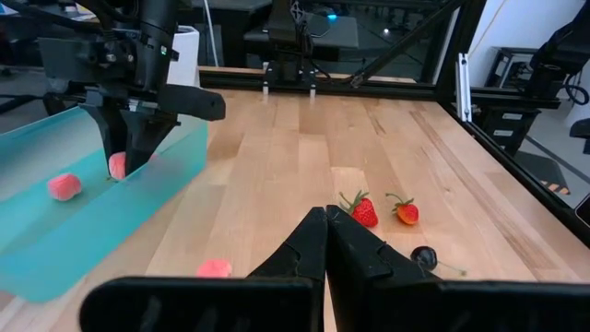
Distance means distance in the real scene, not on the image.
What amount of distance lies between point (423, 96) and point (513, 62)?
10.021ft

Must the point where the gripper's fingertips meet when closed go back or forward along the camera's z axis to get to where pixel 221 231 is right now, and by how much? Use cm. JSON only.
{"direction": "forward", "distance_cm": 21.7}

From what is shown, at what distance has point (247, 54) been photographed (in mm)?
1010

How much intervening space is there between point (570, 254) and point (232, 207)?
0.383 metres

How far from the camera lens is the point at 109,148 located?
314 mm

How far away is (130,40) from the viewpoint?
0.882 feet

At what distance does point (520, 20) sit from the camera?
2.863 metres

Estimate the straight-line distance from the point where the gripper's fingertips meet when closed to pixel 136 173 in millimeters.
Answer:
252

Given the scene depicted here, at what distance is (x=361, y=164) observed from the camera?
459 millimetres

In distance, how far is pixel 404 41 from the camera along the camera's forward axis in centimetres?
64.6

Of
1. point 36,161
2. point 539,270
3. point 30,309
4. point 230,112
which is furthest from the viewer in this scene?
point 230,112

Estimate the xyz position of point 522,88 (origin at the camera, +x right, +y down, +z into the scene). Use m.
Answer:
(0.564, -0.201, 0.742)

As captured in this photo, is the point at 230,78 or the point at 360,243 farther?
the point at 230,78

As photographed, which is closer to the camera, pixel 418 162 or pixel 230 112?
pixel 418 162

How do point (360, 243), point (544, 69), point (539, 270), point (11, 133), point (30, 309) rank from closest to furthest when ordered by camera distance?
point (360, 243), point (30, 309), point (539, 270), point (11, 133), point (544, 69)

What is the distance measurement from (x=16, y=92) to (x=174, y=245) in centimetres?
368.9

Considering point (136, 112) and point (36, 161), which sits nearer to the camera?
point (136, 112)

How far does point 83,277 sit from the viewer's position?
0.267m

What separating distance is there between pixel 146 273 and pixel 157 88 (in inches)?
6.95

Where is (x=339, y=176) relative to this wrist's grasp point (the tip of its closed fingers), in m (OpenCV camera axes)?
(0.050, -0.008, 0.317)

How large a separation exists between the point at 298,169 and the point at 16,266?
1.017 feet

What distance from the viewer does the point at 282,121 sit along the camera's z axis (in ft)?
1.874

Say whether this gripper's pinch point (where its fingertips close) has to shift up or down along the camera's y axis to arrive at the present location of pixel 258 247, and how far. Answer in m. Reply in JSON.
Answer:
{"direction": "down", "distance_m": 0.062}

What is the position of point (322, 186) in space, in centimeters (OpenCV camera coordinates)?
(3.3, 2.4, 40.4)

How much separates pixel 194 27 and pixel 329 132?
67.5 cm

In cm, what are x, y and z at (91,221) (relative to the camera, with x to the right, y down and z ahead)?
(-17.9, 4.6, 25.7)

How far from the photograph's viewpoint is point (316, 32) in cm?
63.0
